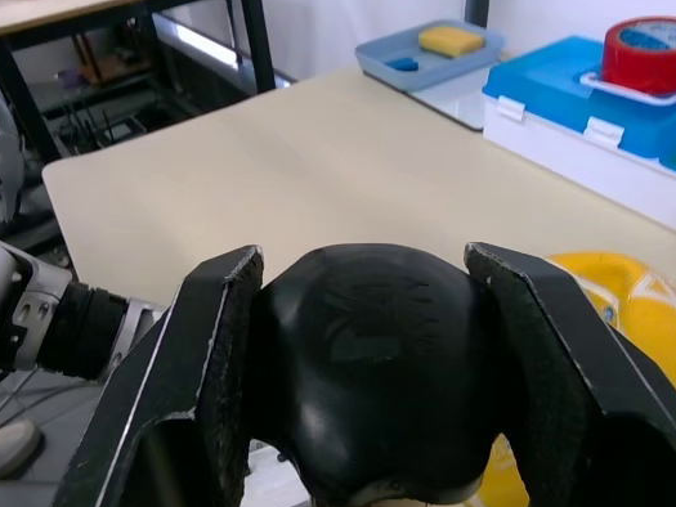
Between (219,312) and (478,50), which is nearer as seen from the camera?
(219,312)

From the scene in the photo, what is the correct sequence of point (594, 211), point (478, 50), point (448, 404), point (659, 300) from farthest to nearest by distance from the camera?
point (478, 50), point (594, 211), point (659, 300), point (448, 404)

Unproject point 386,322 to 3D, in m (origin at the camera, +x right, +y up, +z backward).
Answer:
(0.007, -0.010, -0.075)

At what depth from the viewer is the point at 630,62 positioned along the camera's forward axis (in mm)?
538

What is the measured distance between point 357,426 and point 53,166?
2.611 feet

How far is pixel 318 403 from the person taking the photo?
69 mm

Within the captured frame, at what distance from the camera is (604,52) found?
57.1cm

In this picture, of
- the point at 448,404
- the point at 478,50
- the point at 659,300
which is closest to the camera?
the point at 448,404

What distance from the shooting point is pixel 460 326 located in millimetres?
77

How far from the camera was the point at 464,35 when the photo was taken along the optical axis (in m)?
0.840

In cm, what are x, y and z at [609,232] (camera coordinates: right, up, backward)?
(27.2, 2.2, -51.9)

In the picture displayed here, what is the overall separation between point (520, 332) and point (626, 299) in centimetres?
24.0

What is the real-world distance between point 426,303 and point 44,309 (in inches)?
11.93

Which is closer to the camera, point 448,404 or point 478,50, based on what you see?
point 448,404

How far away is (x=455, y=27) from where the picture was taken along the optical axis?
0.873m

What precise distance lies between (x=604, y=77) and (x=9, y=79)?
125.7 centimetres

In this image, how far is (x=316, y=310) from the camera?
7.8cm

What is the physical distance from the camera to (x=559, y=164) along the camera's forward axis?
588 mm

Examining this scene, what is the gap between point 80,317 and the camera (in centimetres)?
31.6

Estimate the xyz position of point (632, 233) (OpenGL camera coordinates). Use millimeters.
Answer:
(293, 20, -514)

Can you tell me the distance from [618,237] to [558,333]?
0.512m

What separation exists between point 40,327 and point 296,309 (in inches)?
11.43

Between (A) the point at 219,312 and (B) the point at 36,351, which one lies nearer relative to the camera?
(A) the point at 219,312
